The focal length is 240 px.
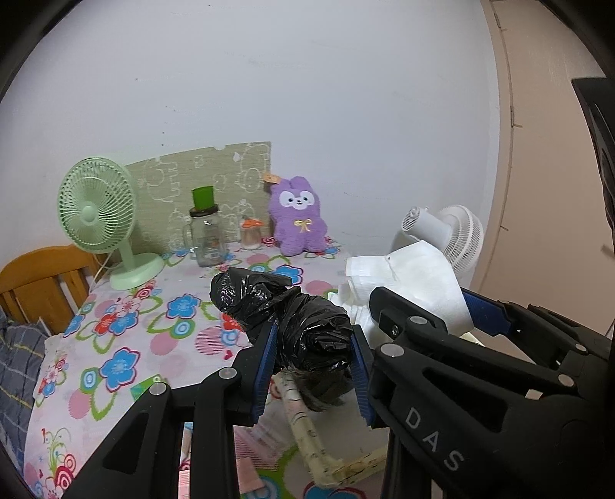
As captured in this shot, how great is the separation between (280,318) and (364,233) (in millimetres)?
724

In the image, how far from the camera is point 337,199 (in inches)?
27.97

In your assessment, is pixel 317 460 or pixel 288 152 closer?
pixel 317 460

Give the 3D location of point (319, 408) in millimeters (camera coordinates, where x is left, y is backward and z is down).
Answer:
(-10, -225, 152)

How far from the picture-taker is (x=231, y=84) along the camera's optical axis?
46.0cm

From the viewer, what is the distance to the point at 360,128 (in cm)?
62.2

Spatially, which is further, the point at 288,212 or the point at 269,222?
the point at 269,222

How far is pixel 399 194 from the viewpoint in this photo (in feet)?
2.523

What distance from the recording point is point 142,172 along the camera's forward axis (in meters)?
0.490

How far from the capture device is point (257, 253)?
1.945 ft

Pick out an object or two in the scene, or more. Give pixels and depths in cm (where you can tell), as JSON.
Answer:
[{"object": "wooden bed headboard", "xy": [39, 280]}, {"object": "crumpled black plastic bag", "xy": [292, 319], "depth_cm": 11.3}, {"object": "small orange-capped jar", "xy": [252, 236], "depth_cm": 60.4}, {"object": "green lid", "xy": [203, 198], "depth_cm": 47.5}, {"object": "green desk fan", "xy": [100, 215]}]

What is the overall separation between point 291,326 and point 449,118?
1000 mm

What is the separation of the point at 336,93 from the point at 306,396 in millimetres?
726

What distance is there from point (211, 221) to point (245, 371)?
1.608 feet

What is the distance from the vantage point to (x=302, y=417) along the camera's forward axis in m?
0.144

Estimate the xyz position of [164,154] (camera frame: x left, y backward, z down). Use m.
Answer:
(0.392, -0.493, -0.307)

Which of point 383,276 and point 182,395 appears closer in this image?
point 182,395

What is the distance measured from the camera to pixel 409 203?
0.797 metres
